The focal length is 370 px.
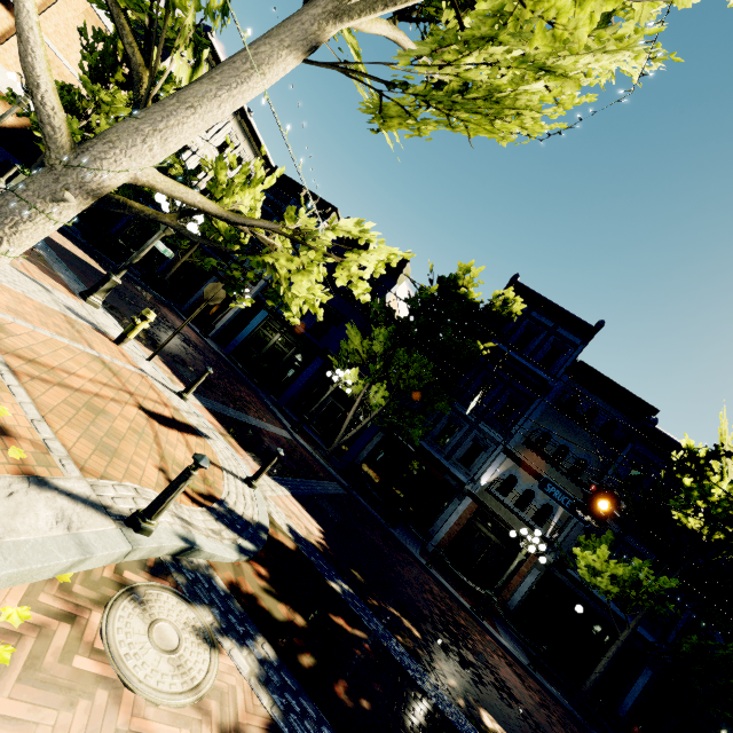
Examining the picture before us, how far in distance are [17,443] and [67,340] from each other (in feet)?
10.9

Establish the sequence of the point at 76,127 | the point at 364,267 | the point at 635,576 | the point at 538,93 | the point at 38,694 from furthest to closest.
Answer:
the point at 364,267 > the point at 76,127 > the point at 635,576 > the point at 538,93 > the point at 38,694

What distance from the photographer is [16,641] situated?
2.15m

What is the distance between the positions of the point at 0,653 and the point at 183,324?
7.30m

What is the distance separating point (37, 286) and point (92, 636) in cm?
710

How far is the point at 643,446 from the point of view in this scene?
17.2m

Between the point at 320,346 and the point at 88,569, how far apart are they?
62.8 ft

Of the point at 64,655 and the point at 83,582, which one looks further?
the point at 83,582

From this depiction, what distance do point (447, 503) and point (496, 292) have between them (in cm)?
1029

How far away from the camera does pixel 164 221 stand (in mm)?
3168

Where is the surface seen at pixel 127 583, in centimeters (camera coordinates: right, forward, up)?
(-201, 308, -182)

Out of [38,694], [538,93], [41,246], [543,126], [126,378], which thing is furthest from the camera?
[41,246]

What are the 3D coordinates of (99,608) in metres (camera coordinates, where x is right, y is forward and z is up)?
(-1.97, 2.70, -1.79)

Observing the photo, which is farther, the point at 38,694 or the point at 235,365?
the point at 235,365

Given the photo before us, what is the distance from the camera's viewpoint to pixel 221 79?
2.55m

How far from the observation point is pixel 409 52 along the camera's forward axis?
2529 millimetres

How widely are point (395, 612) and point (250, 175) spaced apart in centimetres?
3278

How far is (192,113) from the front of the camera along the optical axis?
8.32 feet

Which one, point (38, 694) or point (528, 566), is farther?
point (528, 566)

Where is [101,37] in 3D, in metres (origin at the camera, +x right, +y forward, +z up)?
(-9.77, 13.51, 12.14)

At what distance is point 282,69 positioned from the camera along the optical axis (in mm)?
2705

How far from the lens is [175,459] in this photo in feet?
18.2

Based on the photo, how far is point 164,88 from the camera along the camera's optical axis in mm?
14477
